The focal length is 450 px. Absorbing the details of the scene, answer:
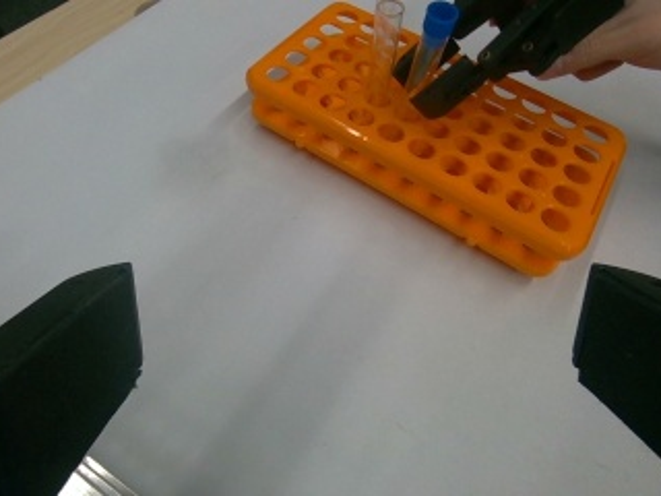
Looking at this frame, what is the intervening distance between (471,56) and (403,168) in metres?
0.20

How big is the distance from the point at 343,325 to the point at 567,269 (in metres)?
0.16

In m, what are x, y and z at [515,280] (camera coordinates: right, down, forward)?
(0.121, 0.021, 0.298)

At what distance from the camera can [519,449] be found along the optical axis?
244 mm

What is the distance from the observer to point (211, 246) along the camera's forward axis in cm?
28.8

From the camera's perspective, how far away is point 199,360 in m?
0.25

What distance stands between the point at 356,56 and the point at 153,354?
0.24 meters

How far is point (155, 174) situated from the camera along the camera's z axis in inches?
12.33

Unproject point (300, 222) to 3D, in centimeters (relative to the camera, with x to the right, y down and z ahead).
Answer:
(-2.1, -1.8, 30.4)

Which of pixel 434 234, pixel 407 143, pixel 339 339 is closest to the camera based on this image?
pixel 339 339

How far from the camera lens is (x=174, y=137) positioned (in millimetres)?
332

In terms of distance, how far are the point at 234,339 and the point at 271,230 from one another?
78mm

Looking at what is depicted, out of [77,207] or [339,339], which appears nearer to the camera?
[339,339]

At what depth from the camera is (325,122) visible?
0.29 meters

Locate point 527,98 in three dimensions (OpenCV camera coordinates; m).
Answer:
(0.140, -0.107, 0.323)

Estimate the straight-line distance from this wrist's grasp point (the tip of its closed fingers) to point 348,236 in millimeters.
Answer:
190

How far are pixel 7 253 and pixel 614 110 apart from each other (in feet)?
1.57

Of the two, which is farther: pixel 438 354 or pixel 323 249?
pixel 323 249

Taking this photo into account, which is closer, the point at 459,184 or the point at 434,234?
the point at 459,184

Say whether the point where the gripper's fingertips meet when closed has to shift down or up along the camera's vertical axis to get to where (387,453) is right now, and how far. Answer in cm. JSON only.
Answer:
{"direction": "down", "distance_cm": 10.1}

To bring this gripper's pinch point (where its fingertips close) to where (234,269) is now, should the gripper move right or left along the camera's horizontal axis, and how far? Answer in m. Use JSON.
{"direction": "left", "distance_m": 0.067}

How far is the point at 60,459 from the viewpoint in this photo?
0.07 metres

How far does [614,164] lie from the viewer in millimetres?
296

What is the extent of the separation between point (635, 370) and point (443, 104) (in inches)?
8.65

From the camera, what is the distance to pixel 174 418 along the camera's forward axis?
0.23m

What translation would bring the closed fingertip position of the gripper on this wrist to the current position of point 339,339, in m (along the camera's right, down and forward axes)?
(-0.001, 0.047, 0.151)

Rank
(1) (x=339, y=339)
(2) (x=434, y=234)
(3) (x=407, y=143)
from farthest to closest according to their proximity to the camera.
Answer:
1. (2) (x=434, y=234)
2. (3) (x=407, y=143)
3. (1) (x=339, y=339)
